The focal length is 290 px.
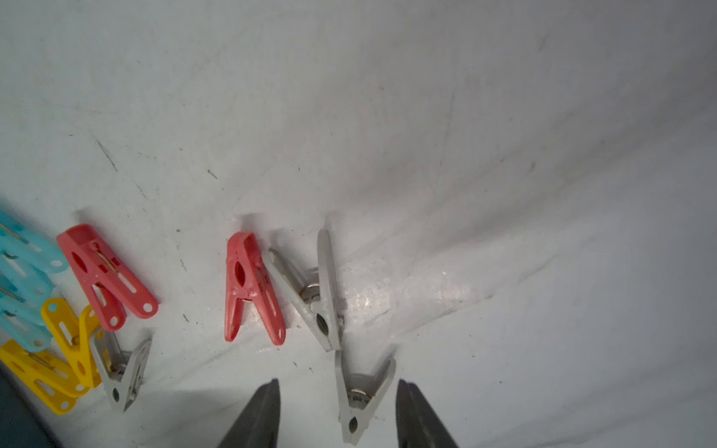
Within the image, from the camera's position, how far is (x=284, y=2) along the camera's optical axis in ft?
0.337

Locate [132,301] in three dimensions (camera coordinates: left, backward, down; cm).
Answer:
(11.5, -13.8, 3.7)

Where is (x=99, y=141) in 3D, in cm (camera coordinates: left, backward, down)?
(11.7, -12.4, -3.5)

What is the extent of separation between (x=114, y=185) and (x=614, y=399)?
0.254m

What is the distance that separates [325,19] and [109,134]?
105mm

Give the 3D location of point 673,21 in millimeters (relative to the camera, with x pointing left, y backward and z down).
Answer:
(-96, -97, -58)

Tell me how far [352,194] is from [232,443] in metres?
0.087

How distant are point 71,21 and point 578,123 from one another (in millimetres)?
196

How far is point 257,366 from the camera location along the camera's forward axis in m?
0.156

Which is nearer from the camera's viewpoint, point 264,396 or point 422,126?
point 264,396

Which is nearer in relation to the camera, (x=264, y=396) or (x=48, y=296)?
(x=264, y=396)

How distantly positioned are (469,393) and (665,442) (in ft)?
0.310

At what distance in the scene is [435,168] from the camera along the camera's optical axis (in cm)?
11.5

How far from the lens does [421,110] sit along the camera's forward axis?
11.0 centimetres

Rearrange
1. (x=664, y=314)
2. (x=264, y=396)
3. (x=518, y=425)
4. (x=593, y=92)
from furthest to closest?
(x=518, y=425), (x=664, y=314), (x=593, y=92), (x=264, y=396)

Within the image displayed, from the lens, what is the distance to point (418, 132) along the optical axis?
0.368 ft

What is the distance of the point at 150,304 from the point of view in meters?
0.145

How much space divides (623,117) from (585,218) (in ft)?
0.112

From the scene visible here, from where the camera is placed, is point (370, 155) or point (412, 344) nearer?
point (370, 155)

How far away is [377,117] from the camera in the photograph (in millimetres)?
111

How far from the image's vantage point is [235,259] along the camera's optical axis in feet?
0.400

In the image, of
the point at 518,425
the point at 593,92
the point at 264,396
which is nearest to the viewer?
the point at 264,396

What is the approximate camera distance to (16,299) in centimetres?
14.9
